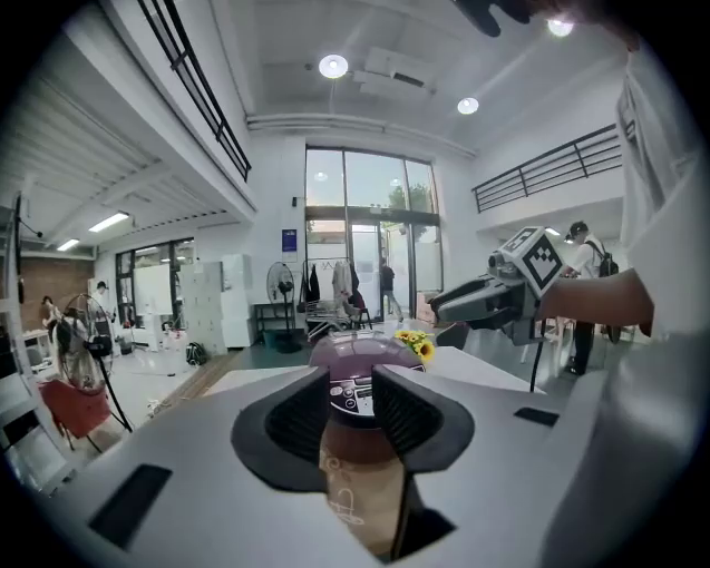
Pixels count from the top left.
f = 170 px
Distance (the surface at (324, 224), the surface at (474, 242)) = 4.28 meters.
3D distance between the surface at (462, 271) and the rice cooker @ (360, 359) = 4.92 meters.
